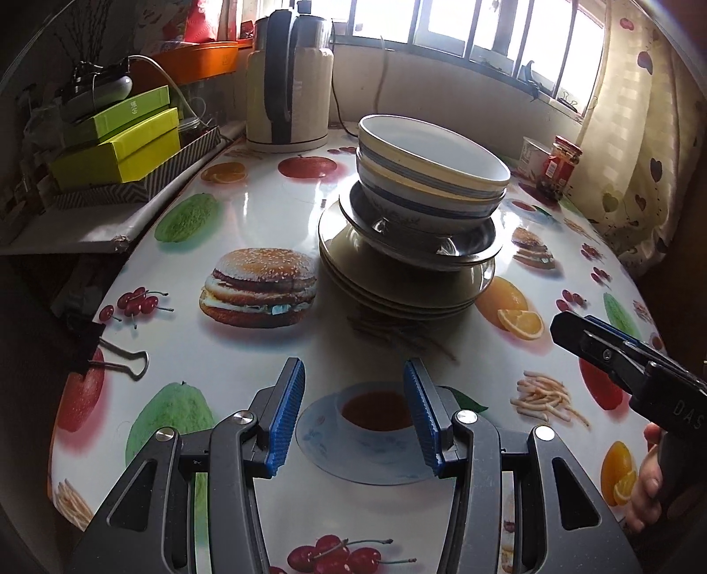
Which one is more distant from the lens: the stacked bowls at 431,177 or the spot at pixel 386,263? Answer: The spot at pixel 386,263
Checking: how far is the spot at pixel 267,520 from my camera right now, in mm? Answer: About 105 millimeters
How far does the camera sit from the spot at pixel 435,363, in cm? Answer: About 17.8 centimeters
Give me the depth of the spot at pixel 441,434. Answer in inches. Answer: About 2.8 inches
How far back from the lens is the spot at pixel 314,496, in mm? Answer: About 118 millimeters
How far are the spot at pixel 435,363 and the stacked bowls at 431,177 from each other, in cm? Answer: About 12.1 centimeters
